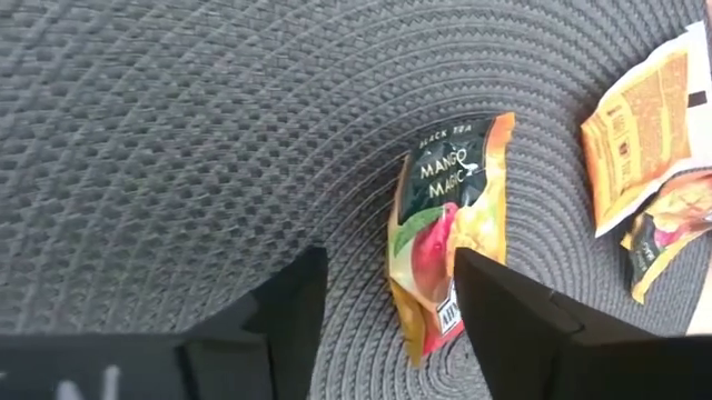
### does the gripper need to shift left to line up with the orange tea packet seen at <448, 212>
No

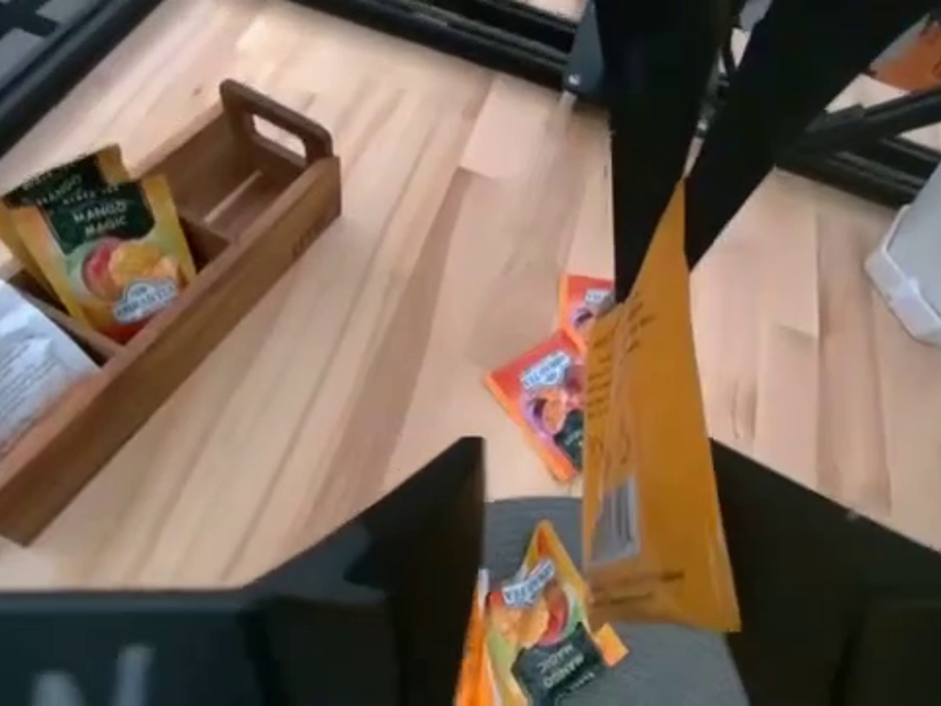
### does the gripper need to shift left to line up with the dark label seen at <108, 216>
Yes

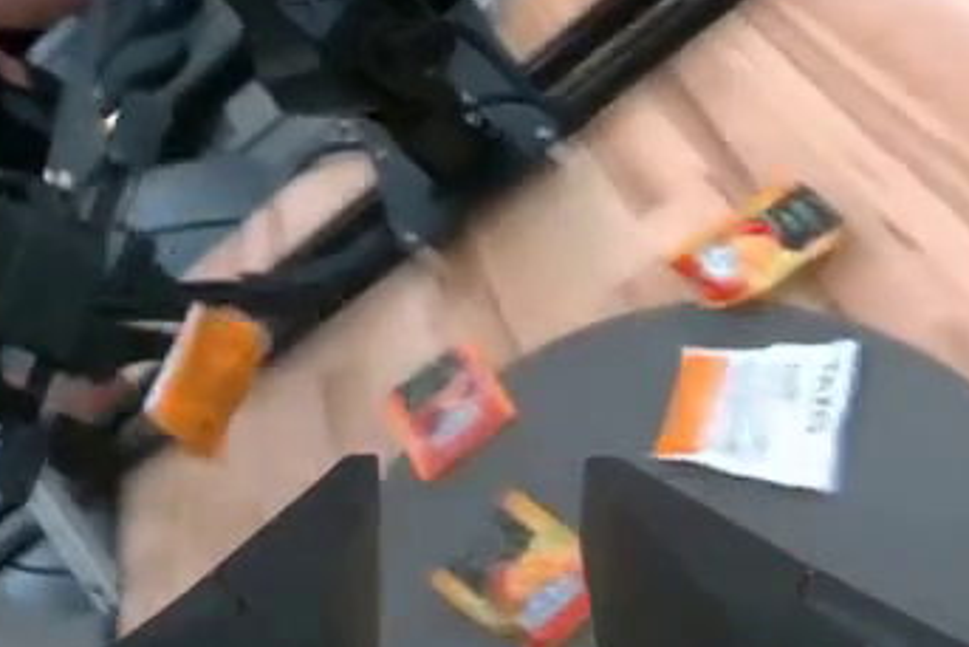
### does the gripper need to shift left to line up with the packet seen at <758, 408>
No

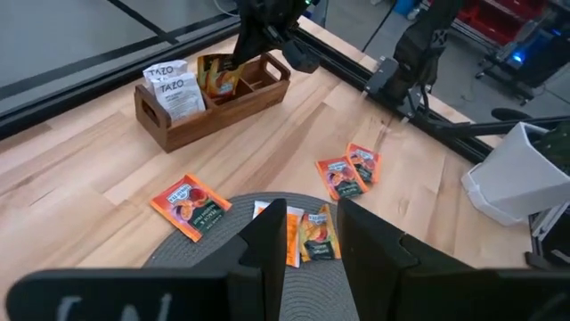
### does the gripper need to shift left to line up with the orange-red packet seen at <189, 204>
Yes

